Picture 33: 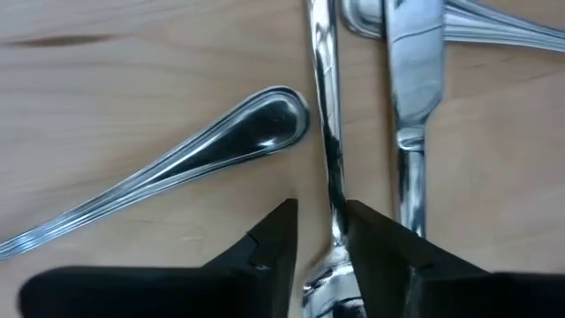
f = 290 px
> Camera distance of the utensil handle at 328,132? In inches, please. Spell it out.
four inches
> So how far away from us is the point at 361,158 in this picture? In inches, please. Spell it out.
four inches
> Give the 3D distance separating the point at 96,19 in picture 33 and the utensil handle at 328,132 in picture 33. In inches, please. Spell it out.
three inches
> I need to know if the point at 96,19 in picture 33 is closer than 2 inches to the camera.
no
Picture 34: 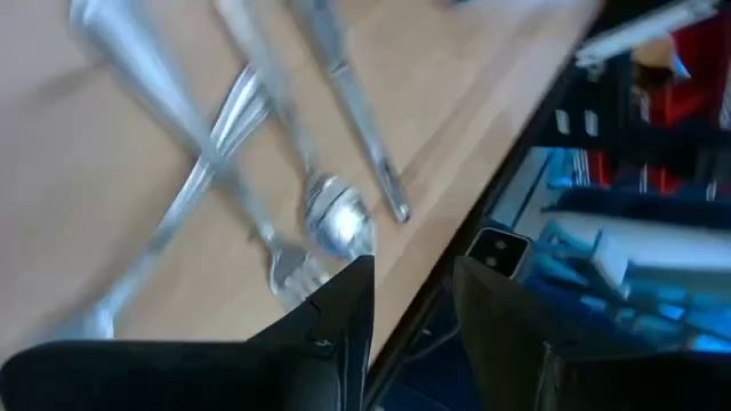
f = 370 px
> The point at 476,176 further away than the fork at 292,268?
yes
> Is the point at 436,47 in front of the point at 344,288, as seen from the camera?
no
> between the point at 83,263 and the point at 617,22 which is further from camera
the point at 617,22
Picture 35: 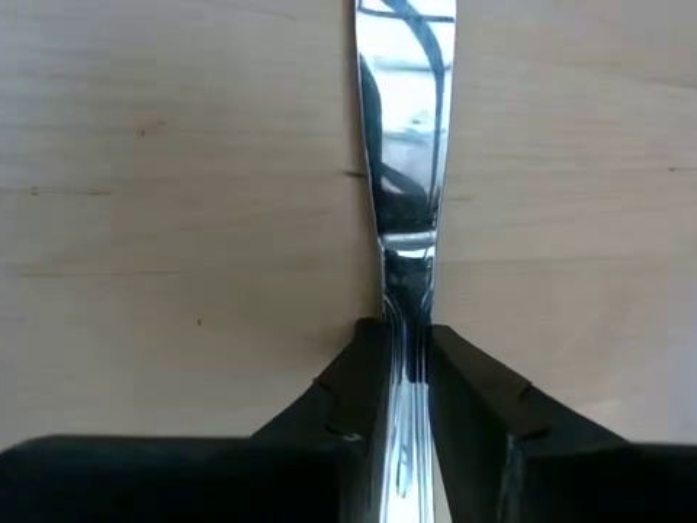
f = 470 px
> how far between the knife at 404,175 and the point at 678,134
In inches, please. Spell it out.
three inches
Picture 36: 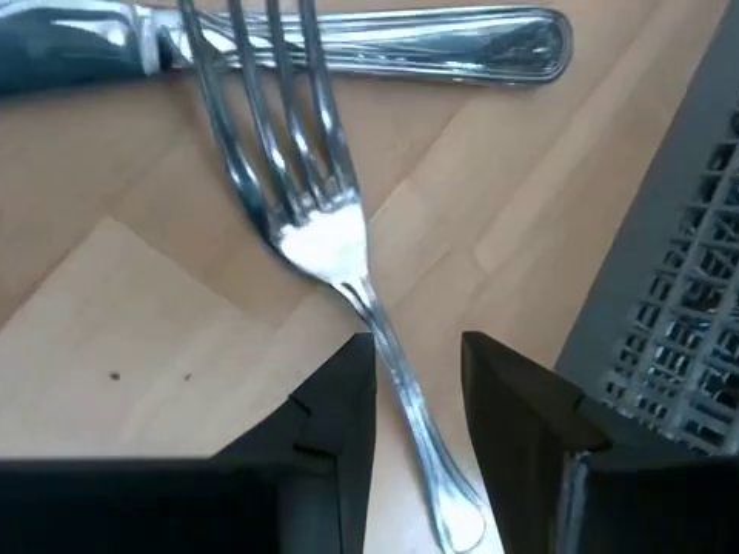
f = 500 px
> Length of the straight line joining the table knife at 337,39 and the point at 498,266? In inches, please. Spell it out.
three inches
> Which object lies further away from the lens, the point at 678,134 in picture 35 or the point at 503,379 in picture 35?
the point at 678,134 in picture 35
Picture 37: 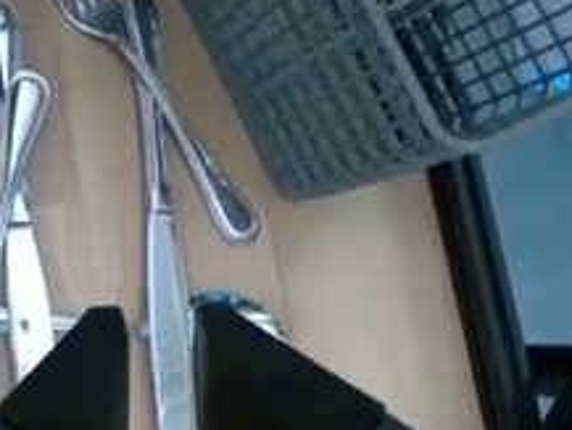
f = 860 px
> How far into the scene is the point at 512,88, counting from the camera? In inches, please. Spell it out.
seventeen inches
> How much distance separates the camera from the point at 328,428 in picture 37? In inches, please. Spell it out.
three inches
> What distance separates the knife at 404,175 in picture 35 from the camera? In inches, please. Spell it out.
four inches
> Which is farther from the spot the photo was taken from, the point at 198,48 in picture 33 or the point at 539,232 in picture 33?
the point at 539,232 in picture 33
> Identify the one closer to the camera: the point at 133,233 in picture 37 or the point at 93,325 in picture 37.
the point at 93,325 in picture 37
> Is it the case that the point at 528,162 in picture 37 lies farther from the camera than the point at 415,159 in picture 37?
yes
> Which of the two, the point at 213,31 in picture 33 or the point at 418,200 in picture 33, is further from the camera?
the point at 418,200 in picture 33
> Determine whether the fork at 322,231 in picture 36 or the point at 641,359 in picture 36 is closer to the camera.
the fork at 322,231 in picture 36
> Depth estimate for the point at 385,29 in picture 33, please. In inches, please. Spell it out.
three inches
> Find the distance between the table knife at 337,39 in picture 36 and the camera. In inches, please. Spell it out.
four inches
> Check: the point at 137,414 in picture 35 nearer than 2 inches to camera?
no
